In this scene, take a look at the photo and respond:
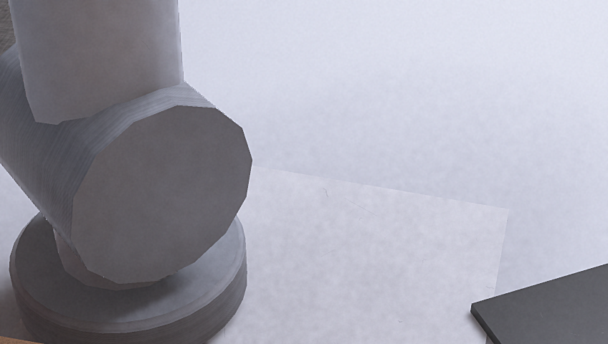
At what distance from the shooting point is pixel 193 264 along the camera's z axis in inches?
21.36

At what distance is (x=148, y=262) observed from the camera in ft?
1.624

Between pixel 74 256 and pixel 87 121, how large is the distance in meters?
0.098

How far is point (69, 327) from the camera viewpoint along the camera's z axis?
0.509 m

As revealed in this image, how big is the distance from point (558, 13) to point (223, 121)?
1.566ft

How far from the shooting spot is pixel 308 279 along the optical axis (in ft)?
1.915

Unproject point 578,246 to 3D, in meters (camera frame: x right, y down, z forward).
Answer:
(0.174, 0.047, 0.608)

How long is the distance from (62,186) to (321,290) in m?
0.187

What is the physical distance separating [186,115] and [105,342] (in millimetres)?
136

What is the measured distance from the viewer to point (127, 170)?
456 millimetres

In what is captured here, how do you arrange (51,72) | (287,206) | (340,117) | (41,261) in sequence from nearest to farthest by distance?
(51,72)
(41,261)
(287,206)
(340,117)

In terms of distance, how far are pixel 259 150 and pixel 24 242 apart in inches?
7.63

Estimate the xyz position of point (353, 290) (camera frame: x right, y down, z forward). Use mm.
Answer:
(29, 71, 576)

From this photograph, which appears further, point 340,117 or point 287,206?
point 340,117

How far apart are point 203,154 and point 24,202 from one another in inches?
8.45

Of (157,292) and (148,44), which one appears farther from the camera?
(157,292)

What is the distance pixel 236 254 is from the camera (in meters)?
0.551

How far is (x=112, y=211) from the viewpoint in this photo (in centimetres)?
46.3

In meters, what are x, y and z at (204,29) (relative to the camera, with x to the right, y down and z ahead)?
(-0.086, -0.124, 0.834)

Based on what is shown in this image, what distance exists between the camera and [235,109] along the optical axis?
2.406ft

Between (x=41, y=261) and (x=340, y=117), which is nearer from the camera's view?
(x=41, y=261)

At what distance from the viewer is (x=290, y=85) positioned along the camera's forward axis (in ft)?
2.494

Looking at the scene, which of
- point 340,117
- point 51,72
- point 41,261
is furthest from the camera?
point 340,117
